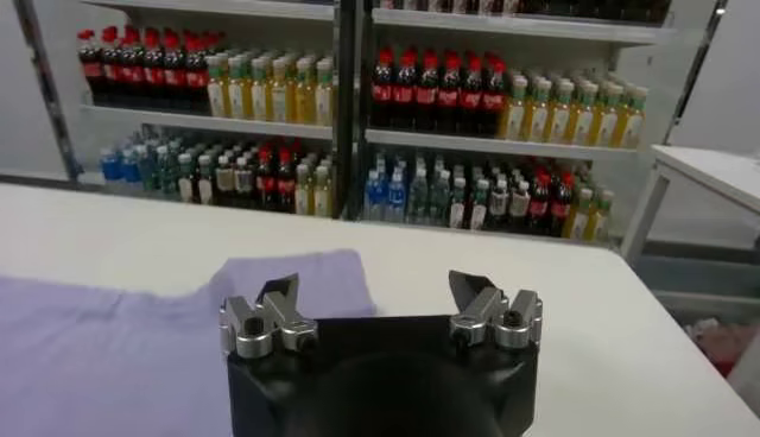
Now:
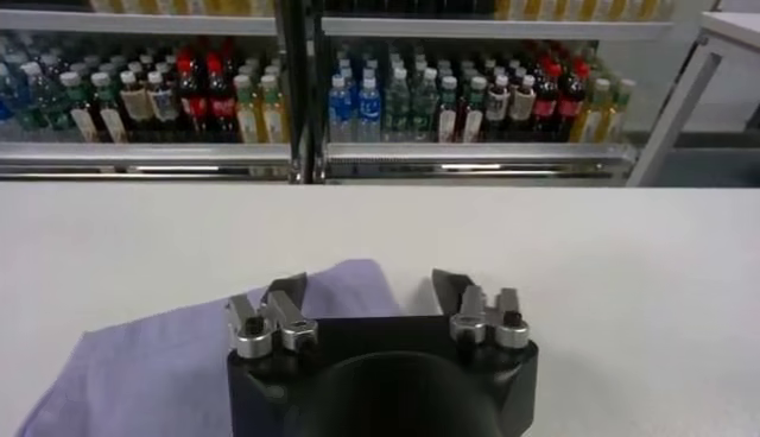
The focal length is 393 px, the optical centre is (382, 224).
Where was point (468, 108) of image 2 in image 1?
[474, 203]
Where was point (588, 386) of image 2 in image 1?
[438, 302]
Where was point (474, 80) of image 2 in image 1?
[479, 181]
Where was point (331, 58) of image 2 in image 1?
[372, 159]
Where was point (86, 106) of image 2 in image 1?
[190, 177]
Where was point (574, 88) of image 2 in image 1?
[562, 194]
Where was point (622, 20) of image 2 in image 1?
[597, 146]
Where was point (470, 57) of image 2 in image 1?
[481, 165]
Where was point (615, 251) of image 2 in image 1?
[481, 262]
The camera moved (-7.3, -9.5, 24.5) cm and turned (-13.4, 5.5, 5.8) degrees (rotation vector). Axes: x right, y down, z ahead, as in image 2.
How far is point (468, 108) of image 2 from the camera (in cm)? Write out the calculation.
In image 1: (474, 203)
Lens distortion: small
With the camera's turn undone = (474, 203) rotated by (13.4, -5.5, -5.8) degrees = (431, 102)
Disparity in x = 431 - 468 = -37 px
Pixels from centre = 431 - 382 = 49 px
Depth = (focal length × move right - pixels from centre × move ahead) / disparity = (393 × (-7.3) - 49 × 24.5) / (-37) = (-2868.9 - 1200.5) / (-37) = -4069.4 / (-37) = 110.0 cm
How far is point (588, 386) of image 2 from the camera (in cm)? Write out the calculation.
In image 1: (438, 302)
Lens distortion: small
With the camera's turn undone = (438, 302) rotated by (13.4, -5.5, -5.8) degrees = (402, 205)
Disparity in x = 402 - 588 = -186 px
Pixels from centre = 402 - 382 = 20 px
Depth = (focal length × move right - pixels from centre × move ahead) / disparity = (393 × (-7.3) - 20 × 24.5) / (-186) = (-2868.9 - 490) / (-186) = -3358.9 / (-186) = 18.1 cm
